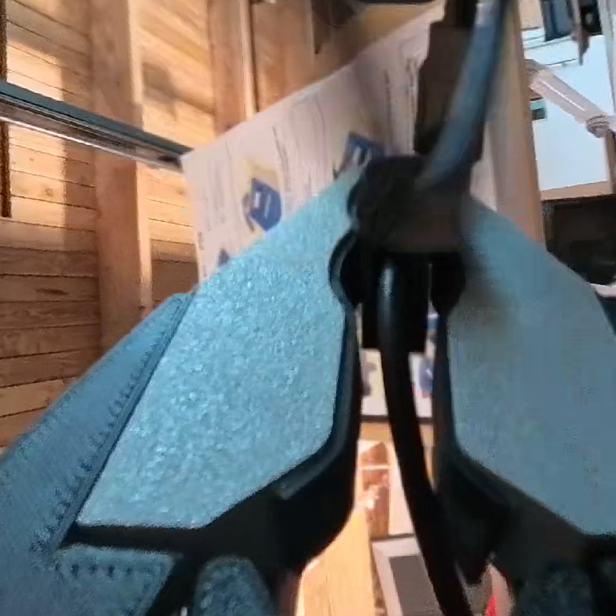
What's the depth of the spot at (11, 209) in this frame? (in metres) 3.276
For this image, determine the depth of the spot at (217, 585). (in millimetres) 64
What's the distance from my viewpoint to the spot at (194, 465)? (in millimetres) 76
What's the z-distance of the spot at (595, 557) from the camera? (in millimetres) 62
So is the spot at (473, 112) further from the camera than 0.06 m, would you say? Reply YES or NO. YES
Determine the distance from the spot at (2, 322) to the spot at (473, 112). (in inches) 134.7
